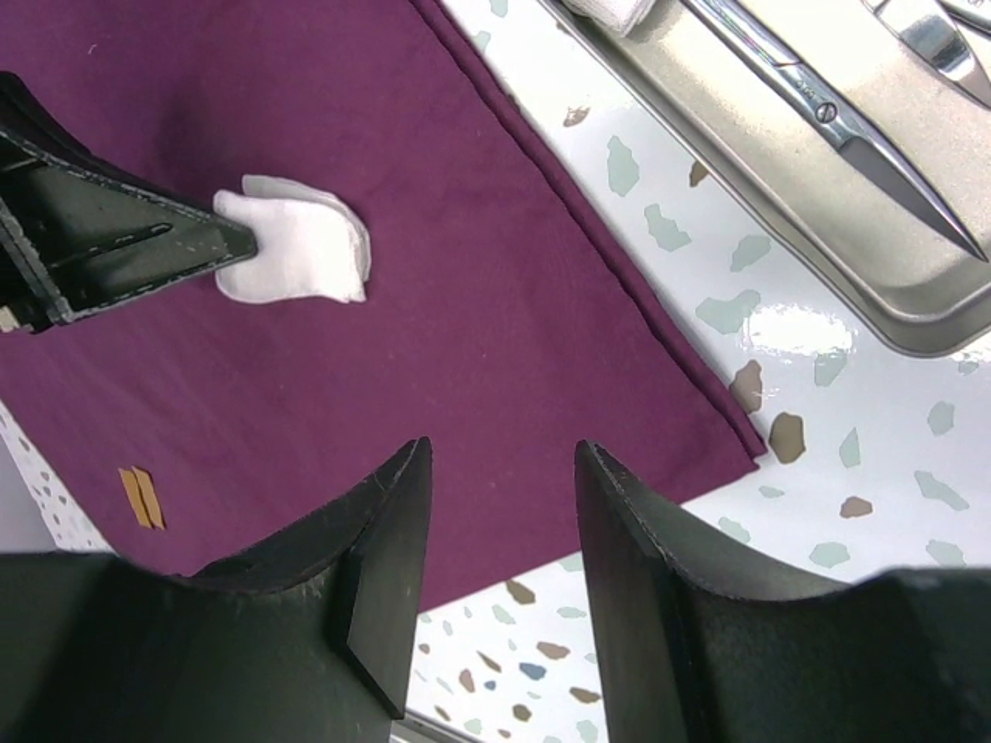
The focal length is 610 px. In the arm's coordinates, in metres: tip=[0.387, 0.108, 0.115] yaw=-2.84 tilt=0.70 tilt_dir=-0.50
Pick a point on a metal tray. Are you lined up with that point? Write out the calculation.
Metal tray: pixel (920, 293)
Where the gripper would land if lowered vertically: (638, 340)
Gap right in the picture ~ 0.084 m
Gap up in the picture ~ 0.028 m
Picture right, in the arm's axes = (cos(yaw), sin(yaw)) = (cos(-2.84), sin(-2.84)) = (-0.955, -0.297)
Picture up, in the arm's axes = (-sin(yaw), cos(yaw)) = (0.297, -0.955)
Move = gap right * picture right + gap up * picture up = 0.084 * (-0.955, -0.297) + 0.028 * (0.297, -0.955) = (-0.072, -0.052) m
Goal = tip + move = (0.387, 0.108) + (-0.072, -0.052) = (0.315, 0.056) m
Length of the move = sqrt((-0.072)**2 + (-0.052)**2) = 0.089 m
Lined up (within 0.02 m)? 0.089 >= 0.02, so no
